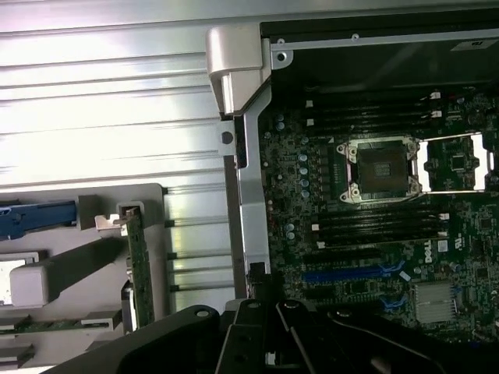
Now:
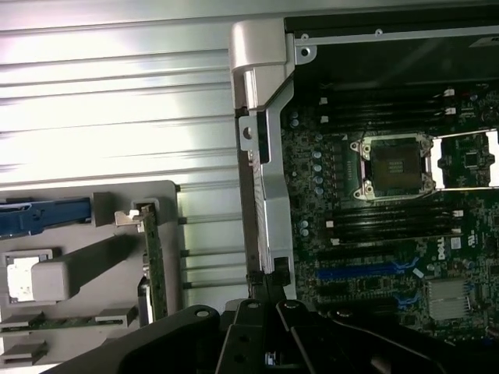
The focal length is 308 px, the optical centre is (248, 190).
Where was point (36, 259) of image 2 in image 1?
[21, 262]
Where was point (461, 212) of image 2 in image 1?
[447, 215]
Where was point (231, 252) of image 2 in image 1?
[219, 255]
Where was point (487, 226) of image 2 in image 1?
[474, 229]
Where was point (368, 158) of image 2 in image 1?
[354, 161]
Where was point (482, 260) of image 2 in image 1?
[469, 263]
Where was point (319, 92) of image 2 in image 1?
[305, 95]
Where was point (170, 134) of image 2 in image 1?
[157, 137]
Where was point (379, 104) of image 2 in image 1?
[365, 107]
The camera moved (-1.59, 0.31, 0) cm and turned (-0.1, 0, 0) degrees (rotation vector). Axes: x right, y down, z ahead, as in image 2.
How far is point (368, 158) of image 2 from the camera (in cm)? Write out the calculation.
Same point in image 1: (354, 161)
Lens distortion: small
Corrected for the turn = (354, 161) rotated by (0.1, 0, 0) degrees = (354, 160)
Shift in x = 354 - 368 = -14 px
Pixels from centre = 354 - 248 = 106 px
Depth = (focal length × move right - pixels from centre × move ahead) / shift = (308 × (-1.59) - 106 × 0) / (-14) = (-489.72 - 0) / (-14) = -489.72 / (-14) = 35.0 cm
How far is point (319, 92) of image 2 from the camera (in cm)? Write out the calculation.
Same point in image 1: (305, 95)
Lens distortion: small
Corrected for the turn = (305, 95) rotated by (0.1, 0, 0) degrees = (305, 94)
Shift in x = 305 - 319 = -14 px
Pixels from centre = 305 - 248 = 57 px
Depth = (focal length × move right - pixels from centre × move ahead) / shift = (308 × (-1.59) - 57 × 0) / (-14) = (-489.72 - 0) / (-14) = -489.72 / (-14) = 35.0 cm
